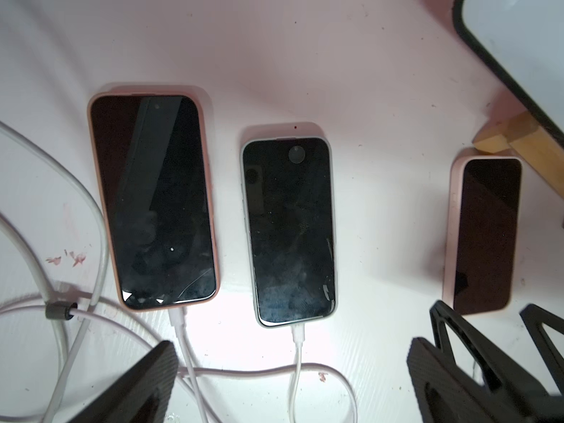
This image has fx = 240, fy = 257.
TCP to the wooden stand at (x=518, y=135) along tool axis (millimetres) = 132
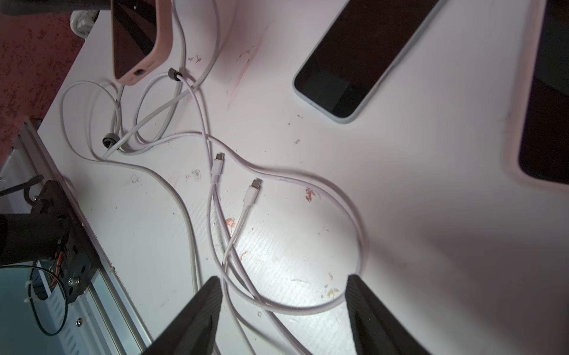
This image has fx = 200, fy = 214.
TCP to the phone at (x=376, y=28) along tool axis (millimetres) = 158
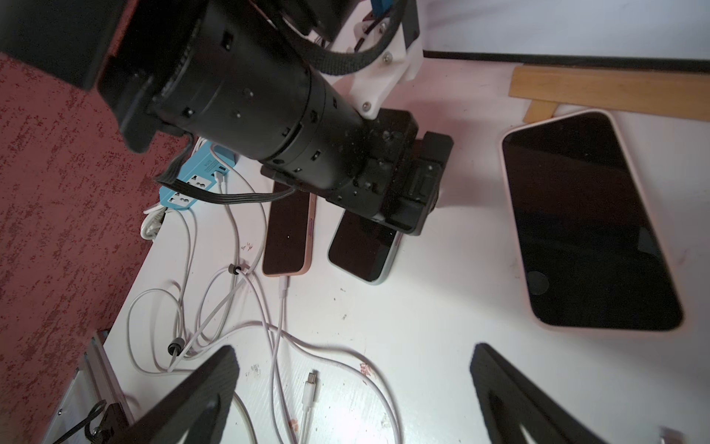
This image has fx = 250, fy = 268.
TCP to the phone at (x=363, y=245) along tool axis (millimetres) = 159
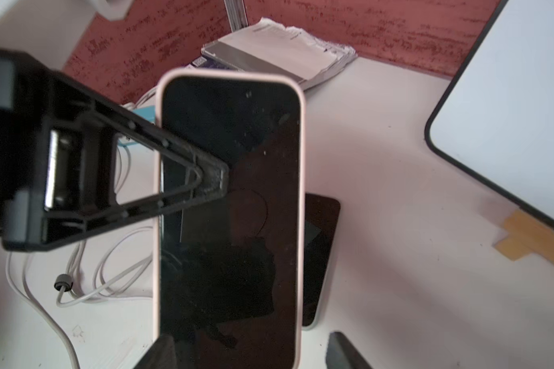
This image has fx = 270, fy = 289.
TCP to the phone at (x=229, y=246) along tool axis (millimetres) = 48
